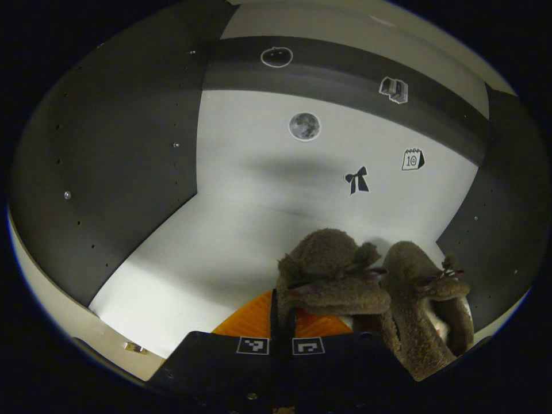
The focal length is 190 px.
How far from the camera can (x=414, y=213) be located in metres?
0.265

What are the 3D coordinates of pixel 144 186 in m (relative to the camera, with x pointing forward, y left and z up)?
(0.166, 0.148, 0.027)

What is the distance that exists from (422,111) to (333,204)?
0.724 feet

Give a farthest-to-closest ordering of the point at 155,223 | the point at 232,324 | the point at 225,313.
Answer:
the point at 155,223
the point at 225,313
the point at 232,324

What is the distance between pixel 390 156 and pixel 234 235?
254mm

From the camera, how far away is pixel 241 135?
234 millimetres

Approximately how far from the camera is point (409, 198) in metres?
0.249

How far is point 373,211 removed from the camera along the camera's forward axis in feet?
0.921

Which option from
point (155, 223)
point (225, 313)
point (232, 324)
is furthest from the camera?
point (155, 223)

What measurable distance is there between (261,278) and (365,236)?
0.689 ft

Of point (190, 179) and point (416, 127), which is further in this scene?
point (190, 179)

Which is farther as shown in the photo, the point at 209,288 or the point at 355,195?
the point at 355,195

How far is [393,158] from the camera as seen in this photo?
0.705 ft

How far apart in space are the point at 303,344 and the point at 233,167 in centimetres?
26.4

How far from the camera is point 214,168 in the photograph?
276mm

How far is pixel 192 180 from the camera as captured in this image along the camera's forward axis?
281 mm

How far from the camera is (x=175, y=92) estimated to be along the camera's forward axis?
150 mm

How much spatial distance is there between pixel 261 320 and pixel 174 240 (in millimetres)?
182

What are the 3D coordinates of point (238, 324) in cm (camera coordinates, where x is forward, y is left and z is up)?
(8.5, 2.3, -7.7)

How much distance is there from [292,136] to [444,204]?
1.016 ft

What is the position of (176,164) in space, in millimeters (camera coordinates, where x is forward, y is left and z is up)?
(220, 138, 66)

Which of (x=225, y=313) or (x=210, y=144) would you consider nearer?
(x=225, y=313)

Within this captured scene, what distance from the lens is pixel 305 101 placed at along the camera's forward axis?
190 millimetres
